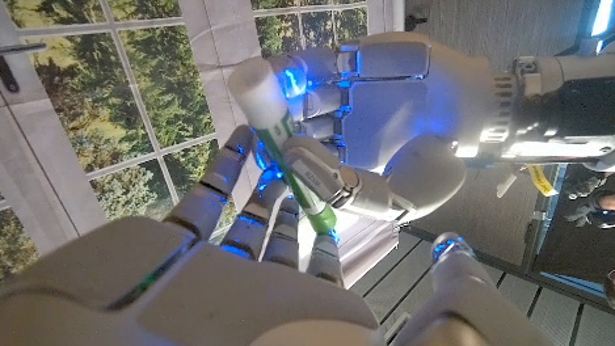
Farther one, the spot at pixel (349, 51) or the spot at pixel (286, 153)?
The spot at pixel (349, 51) is further away.
If I'm looking through this camera, how far away is the spot at pixel (530, 30)? (Unit: cm)
141.2 cm or so.
Is the spot at pixel (281, 182) nearer to the camera than the spot at pixel (580, 323), or the other way round?
The spot at pixel (281, 182) is nearer.
What's the distance from my viewpoint to the spot at pixel (484, 252)? (Unit: cm)
The spot at pixel (484, 252) sits about 192.1 cm away.
Range to the spot at pixel (51, 230)? (Unit: cm)
Close to 46.8 cm.
